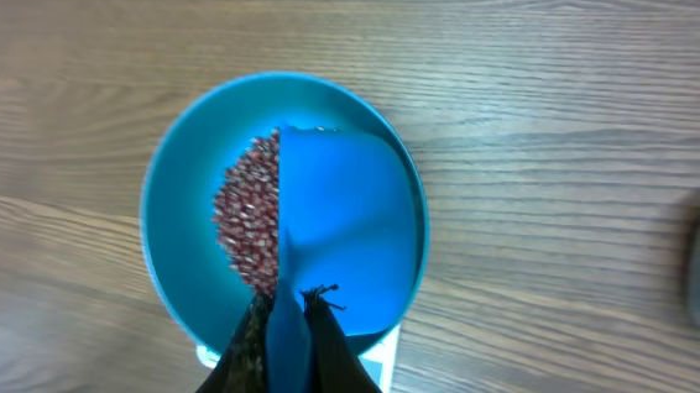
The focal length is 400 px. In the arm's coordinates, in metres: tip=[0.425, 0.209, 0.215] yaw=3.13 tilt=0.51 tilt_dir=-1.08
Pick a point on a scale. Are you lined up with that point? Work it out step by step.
Scale: at (380, 362)
Going straight down, the gripper lands at: (377, 219)
Error right in the image: about 0.005 m
Error up in the image: about -0.100 m
Image right, in the arm's axes = (cos(yaw), sin(yaw)) = (cos(3.13), sin(3.13)) = (-1.000, 0.012)
Image up, in the arm's axes = (-sin(yaw), cos(yaw)) = (-0.012, -1.000)
Move = error right * image right + error up * image up = 0.005 * (-1.000, 0.012) + (-0.100) * (-0.012, -1.000) = (-0.004, 0.100) m
Target = tip + move = (0.425, 0.209) + (-0.004, 0.100) = (0.421, 0.309) m
Distance to move = sqrt((-0.004)^2 + 0.100^2) = 0.100 m
Lined up (within 0.02 m)? 0.100 >= 0.02, so no
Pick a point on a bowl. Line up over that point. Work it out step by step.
Bowl: at (270, 100)
Going straight down, the gripper lands at: (377, 219)
Error right in the image: about -0.060 m
Error up in the image: about 0.079 m
Image right, in the arm's axes = (cos(yaw), sin(yaw)) = (cos(3.13), sin(3.13)) = (-1.000, 0.012)
Image up, in the arm's axes = (-sin(yaw), cos(yaw)) = (-0.012, -1.000)
Move = error right * image right + error up * image up = -0.060 * (-1.000, 0.012) + 0.079 * (-0.012, -1.000) = (0.059, -0.080) m
Target = tip + move = (0.425, 0.209) + (0.059, -0.080) = (0.484, 0.129) m
Distance to move = sqrt(0.059^2 + (-0.080)^2) = 0.099 m
Already lined up (within 0.02 m)? 0.099 >= 0.02, so no
